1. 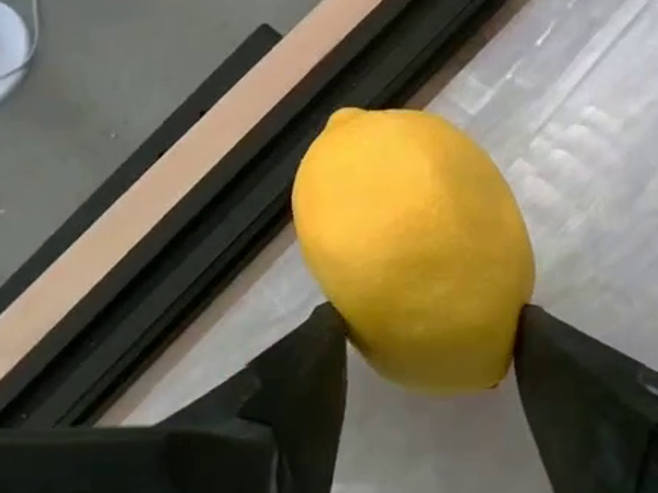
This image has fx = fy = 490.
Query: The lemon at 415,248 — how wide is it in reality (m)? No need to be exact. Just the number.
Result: 0.04
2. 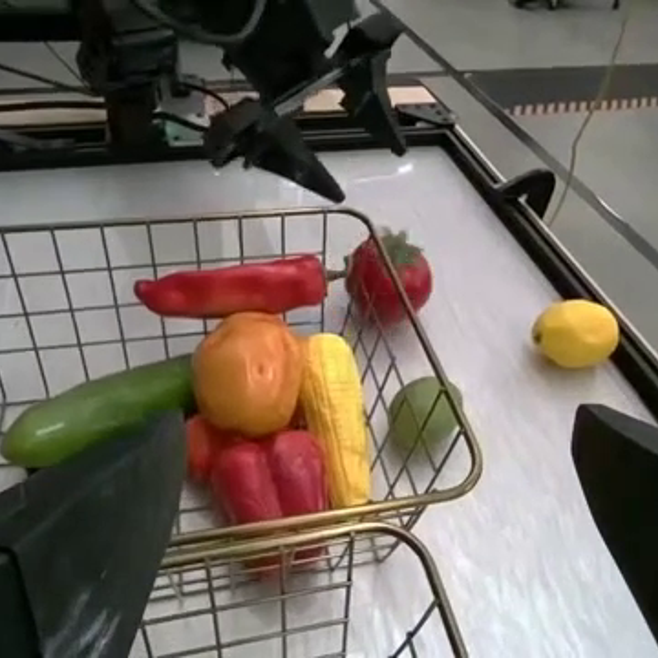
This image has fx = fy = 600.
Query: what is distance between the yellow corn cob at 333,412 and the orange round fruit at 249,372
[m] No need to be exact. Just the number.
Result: 0.06
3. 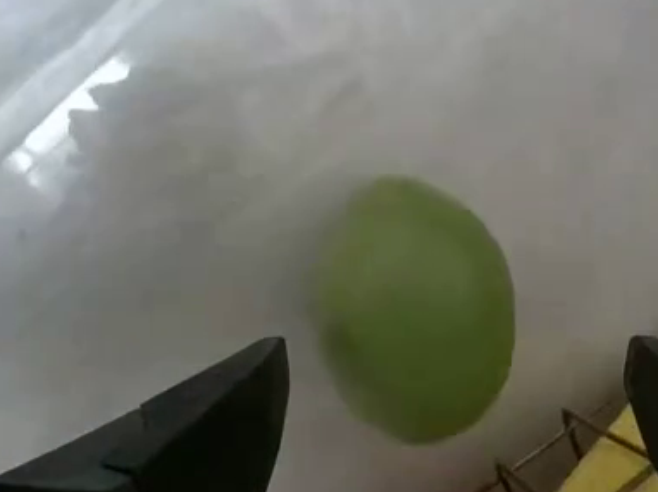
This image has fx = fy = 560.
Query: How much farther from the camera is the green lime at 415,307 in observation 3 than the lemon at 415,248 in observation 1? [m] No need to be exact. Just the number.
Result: 0.04
